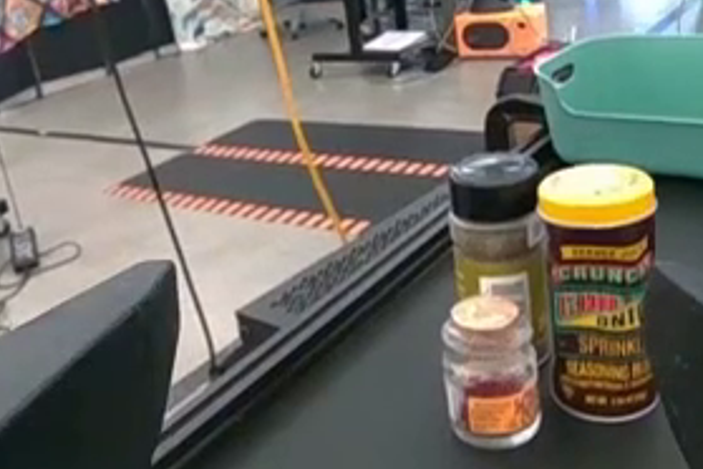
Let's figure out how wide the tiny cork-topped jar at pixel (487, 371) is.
Roughly 1.6 inches.
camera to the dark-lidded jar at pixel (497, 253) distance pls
Roughly 15.5 inches.
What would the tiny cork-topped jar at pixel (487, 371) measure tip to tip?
Roughly 2.8 inches.
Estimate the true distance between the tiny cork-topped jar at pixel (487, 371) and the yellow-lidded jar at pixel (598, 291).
Roughly 2.3 inches.
